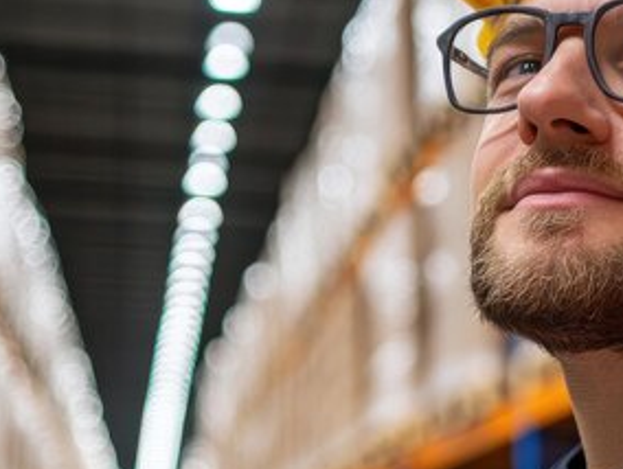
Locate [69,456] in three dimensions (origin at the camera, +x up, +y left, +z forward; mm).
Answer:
(-3385, 3666, 21268)

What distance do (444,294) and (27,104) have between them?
1035cm

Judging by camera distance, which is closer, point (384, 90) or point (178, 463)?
point (384, 90)

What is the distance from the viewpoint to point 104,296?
23.6m

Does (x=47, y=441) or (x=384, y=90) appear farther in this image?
(x=47, y=441)

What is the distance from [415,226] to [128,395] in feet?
98.0

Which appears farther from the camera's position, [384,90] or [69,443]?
[69,443]

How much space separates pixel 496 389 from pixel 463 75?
40.1 inches

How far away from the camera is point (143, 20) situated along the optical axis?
11936 mm

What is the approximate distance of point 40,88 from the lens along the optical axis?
13.9 meters

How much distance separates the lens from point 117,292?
23.1m

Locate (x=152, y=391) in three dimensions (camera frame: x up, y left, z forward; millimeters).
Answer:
(-3850, 3881, 34152)

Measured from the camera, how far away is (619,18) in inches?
54.7

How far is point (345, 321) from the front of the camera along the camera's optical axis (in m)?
7.09

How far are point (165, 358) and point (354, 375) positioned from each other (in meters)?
22.4

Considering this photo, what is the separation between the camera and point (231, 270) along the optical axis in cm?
2103

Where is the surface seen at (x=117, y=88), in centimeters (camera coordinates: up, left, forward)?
(145, 192, 1381)

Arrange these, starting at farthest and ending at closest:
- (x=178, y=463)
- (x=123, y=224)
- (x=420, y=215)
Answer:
(x=178, y=463)
(x=123, y=224)
(x=420, y=215)

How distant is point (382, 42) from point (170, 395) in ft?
92.1

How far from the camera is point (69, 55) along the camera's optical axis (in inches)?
508

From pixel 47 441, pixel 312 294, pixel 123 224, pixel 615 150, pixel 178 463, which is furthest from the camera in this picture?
pixel 178 463

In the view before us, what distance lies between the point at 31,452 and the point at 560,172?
12.3 metres

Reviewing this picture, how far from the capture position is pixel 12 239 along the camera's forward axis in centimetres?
1024
